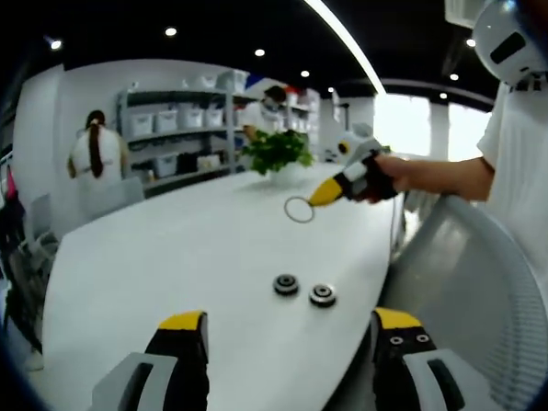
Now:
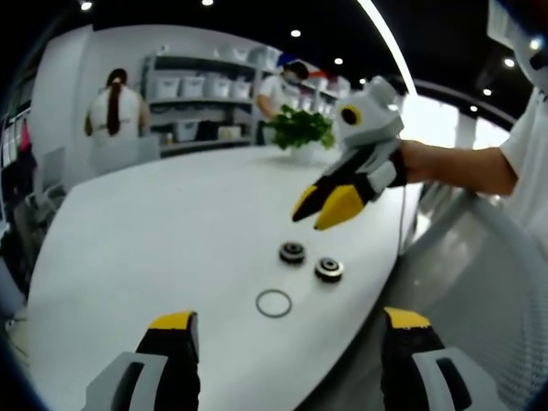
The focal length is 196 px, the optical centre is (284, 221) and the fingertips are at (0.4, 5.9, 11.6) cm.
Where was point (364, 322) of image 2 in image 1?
[363, 336]
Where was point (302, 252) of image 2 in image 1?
[295, 283]
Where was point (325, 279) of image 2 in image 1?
[319, 306]
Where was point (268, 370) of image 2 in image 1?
[279, 391]
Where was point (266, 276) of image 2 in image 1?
[264, 308]
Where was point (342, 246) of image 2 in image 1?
[332, 269]
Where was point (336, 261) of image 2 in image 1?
[328, 286]
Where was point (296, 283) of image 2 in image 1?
[293, 313]
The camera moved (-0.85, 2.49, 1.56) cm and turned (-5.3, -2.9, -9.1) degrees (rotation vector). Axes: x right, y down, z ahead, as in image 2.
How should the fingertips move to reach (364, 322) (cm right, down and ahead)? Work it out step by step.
Match in image 1: (363, 336)
Lens distortion: too large to triangulate
Depth ≈ 21.4 cm
Right of the camera ≈ 10.3 cm
Down from the camera ≈ 13.0 cm
Offset = (right, down, depth) - fingertips = (10.3, 13.0, 21.4) - (0.4, 5.9, 11.6) = (9.9, 7.1, 9.8) cm
Between the fingers? no
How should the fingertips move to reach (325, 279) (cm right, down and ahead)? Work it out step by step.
Match in image 1: (319, 306)
Lens distortion: too large to triangulate
Depth ≈ 26.5 cm
Right of the camera ≈ 5.7 cm
Down from the camera ≈ 8.2 cm
Offset = (right, down, depth) - fingertips = (5.7, 8.2, 26.5) - (0.4, 5.9, 11.6) = (5.3, 2.3, 14.9) cm
Between the fingers? no
